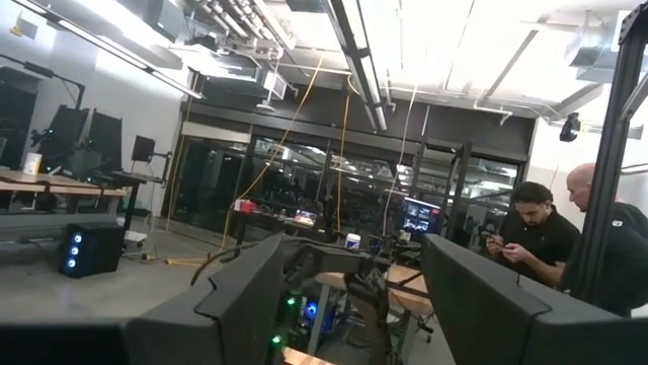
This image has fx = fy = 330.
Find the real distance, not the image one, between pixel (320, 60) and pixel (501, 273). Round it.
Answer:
Around 480 cm.
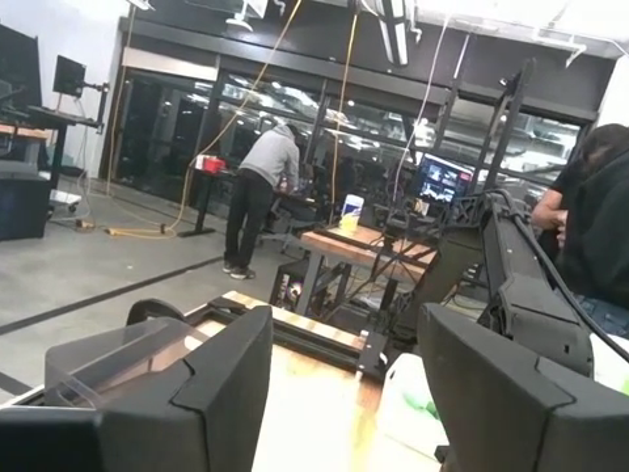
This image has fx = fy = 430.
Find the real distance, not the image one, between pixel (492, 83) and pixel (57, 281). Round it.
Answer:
Around 430 cm.
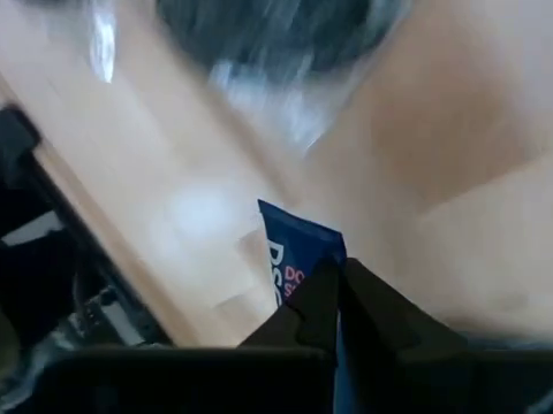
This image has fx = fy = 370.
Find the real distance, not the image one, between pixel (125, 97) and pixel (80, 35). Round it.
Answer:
Around 4 cm.
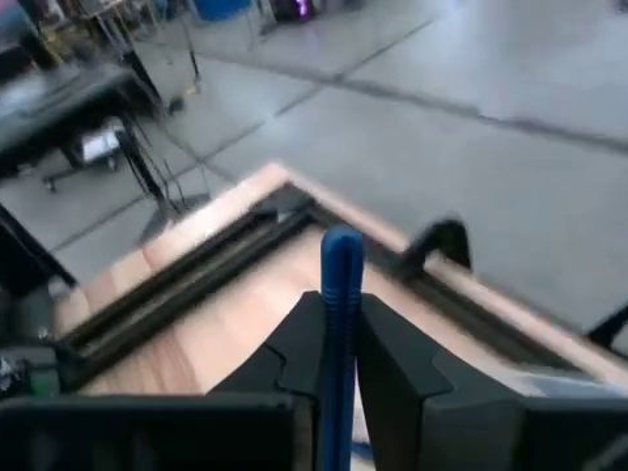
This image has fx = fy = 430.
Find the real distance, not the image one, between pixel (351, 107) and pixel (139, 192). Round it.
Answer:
Around 138 cm.
